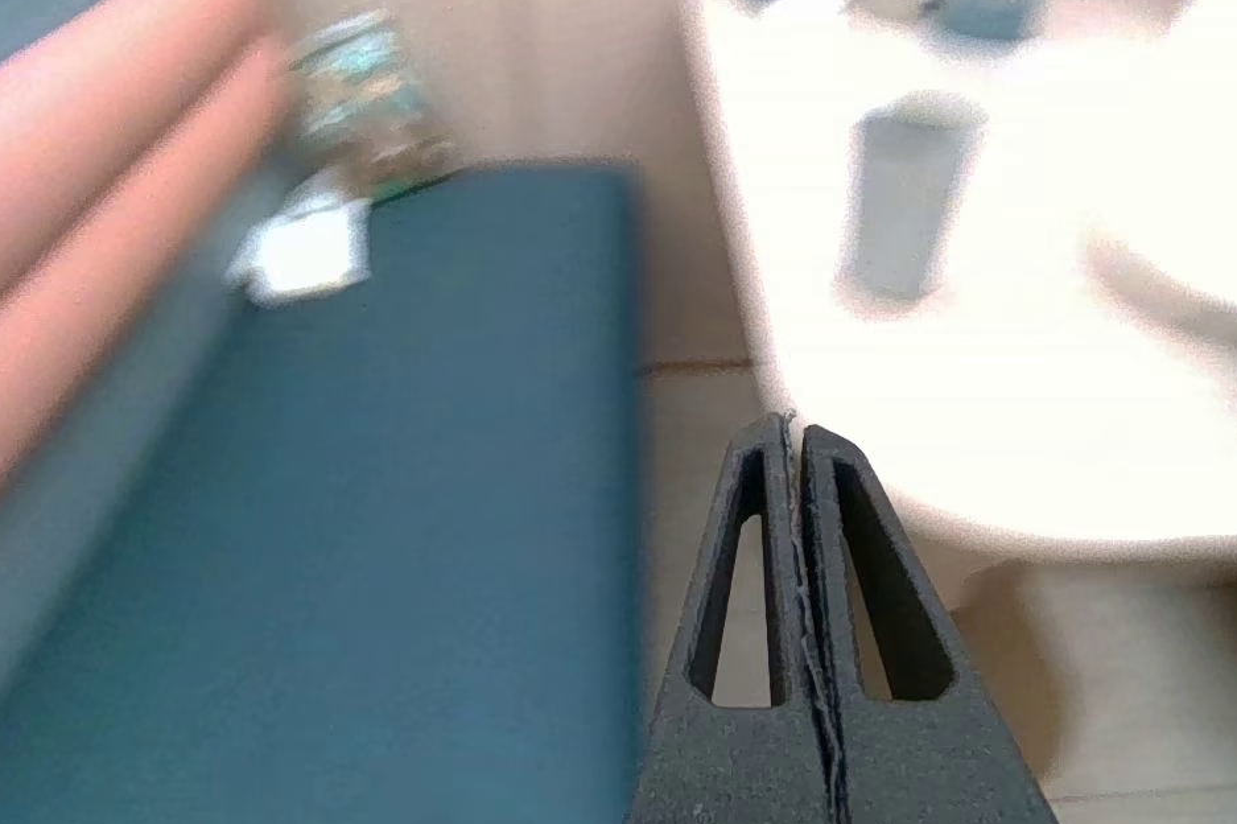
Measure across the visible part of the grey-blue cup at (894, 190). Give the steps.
Real size: about 6.2 cm
Opposite edges: (855, 178), (951, 207)
Size in pixels = sqrt((951 - 855)^2 + (207 - 178)^2) = 100 px
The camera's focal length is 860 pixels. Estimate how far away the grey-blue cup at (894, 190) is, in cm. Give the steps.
Depth = focal length * real size / size in pixels = 860 * 6.2 / 100 = 53.3 cm
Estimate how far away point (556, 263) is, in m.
1.118
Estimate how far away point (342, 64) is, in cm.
126.0
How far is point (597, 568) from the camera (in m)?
0.748
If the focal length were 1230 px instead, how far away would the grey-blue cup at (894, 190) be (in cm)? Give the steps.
Depth = focal length * real size / size in pixels = 1230 * 6.2 / 100 = 76.3 cm
